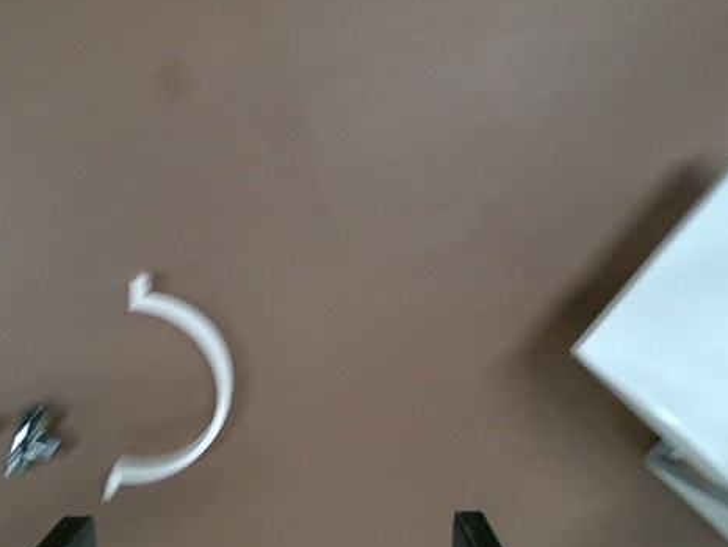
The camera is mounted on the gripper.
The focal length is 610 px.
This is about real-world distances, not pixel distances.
Euclidean distance the point at <385, 235> to the point at <136, 201>: 219 mm
Euclidean the point at <57, 353>–the point at <345, 72>: 350 mm
the point at <385, 235> depth estimate: 548 mm
the point at <616, 50> depth: 569 mm
